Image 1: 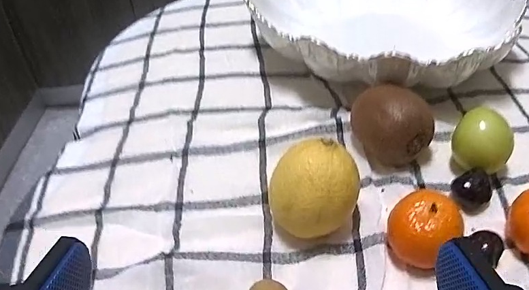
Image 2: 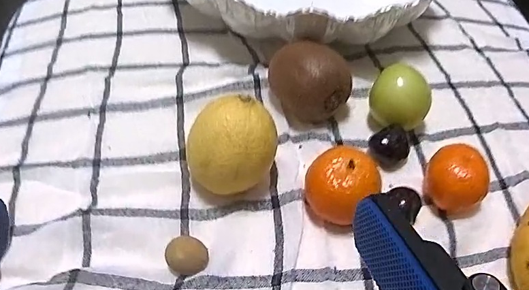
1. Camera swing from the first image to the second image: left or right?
Right
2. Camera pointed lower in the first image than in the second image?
No
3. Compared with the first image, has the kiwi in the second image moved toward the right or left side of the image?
Left
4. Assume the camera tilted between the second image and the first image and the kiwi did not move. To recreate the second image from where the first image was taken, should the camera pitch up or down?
Down
